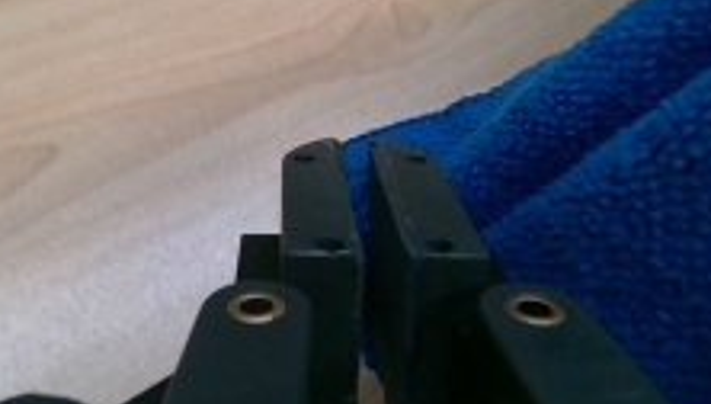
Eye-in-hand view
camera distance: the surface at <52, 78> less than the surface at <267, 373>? No
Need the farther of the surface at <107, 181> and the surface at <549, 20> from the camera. The surface at <549, 20>
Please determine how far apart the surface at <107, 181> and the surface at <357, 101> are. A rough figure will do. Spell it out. Three inches
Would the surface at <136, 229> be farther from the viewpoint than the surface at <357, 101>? No
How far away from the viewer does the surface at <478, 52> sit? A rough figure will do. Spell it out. Eight inches
